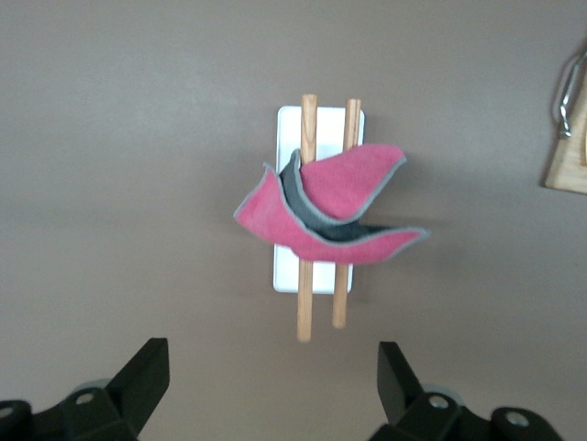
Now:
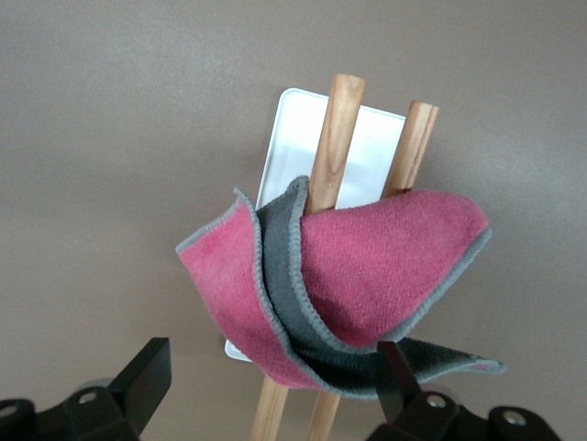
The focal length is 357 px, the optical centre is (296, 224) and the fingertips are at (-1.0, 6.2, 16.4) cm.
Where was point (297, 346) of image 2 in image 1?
[308, 228]
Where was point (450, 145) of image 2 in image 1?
[391, 120]
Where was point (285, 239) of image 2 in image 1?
[293, 179]
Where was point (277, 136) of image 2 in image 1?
[280, 137]
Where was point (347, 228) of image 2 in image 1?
[322, 168]
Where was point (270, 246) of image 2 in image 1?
[286, 186]
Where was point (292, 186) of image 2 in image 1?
[292, 155]
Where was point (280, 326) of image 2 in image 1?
[299, 218]
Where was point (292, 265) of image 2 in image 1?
[298, 189]
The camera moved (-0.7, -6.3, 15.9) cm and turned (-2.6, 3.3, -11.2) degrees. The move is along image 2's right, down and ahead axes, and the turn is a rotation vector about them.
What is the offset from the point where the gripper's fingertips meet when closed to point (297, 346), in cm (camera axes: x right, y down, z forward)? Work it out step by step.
Same point in image 1: (308, 228)
Lens distortion: small
With the camera's turn undone = (308, 228) rotated by (2.6, -3.3, 11.2) degrees = (288, 212)
Disparity in y = 212 - 346 = -134 px
Pixels from centre = 212 - 224 = -12 px
Depth = (focal length * move down - pixels from centre * move ahead) / disparity = (357 * (-6.3) - (-12) * 15.9) / (-134) = (-2249.1 - (-190.8)) / (-134) = -2058.3 / (-134) = 15.4 cm
Right of the camera = (x - centre x) * depth / focal length = (297 - 296) * 15.4 / 357 = 0.0 cm
Down from the camera = (y - centre y) * depth / focal length = (346 - 224) * 15.4 / 357 = 5.3 cm
Offset = (right, down, depth) - fingertips = (0.0, 5.3, 15.4) - (-1.0, 6.2, 16.4) = (1.0, -0.9, -1.0) cm
Would closing now pinch that exact spot? maybe
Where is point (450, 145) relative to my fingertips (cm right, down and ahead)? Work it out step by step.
Same point in image 1: (391, 120)
Lens distortion: small
With the camera's turn undone = (391, 120) rotated by (2.6, -3.3, 11.2) degrees = (390, 123)
Disparity in x = 390 - 450 = -60 px
Pixels from centre = 390 - 296 = 94 px
Depth = (focal length * move right - pixels from centre * move ahead) / disparity = (357 * (-0.7) - 94 * 15.9) / (-60) = (-249.9 - 1494.6) / (-60) = -1744.5 / (-60) = 29.1 cm
Right of the camera ~ 12.7 cm
Down from the camera ~ -6.5 cm
Offset = (right, down, depth) - fingertips = (12.7, -6.5, 29.1) - (-1.0, 6.2, 16.4) = (13.7, -12.7, 12.7) cm
Would closing now pinch that exact spot? no
